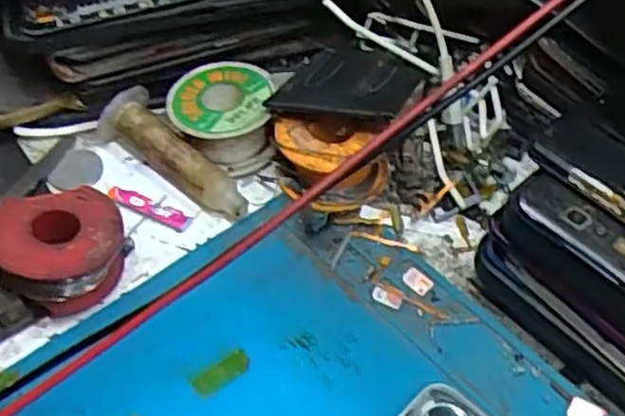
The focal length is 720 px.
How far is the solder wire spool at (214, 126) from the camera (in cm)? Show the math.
Edge pixels: (233, 61), (234, 177)
True span ≈ 5.9 cm
Apparent span = √((234 - 233)² + (177 - 61)²) = 116 px
Distance = focal length × true span / apparent span = 720 × 5.9 / 116 = 36.6 cm
